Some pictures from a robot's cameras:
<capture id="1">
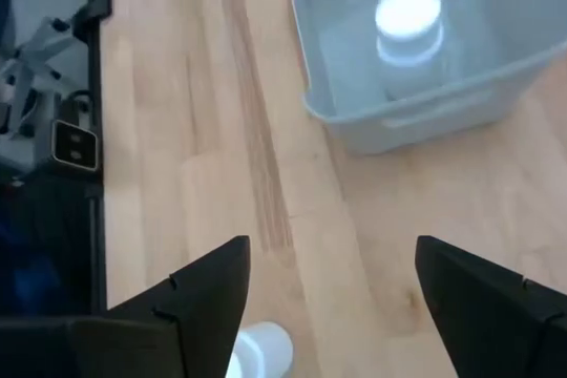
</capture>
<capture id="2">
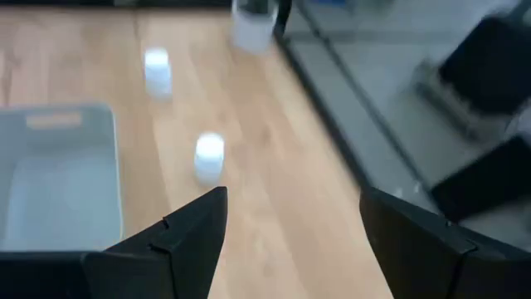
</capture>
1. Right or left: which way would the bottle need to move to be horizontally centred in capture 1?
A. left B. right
A.
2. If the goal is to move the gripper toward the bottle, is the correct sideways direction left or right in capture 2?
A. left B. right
A.
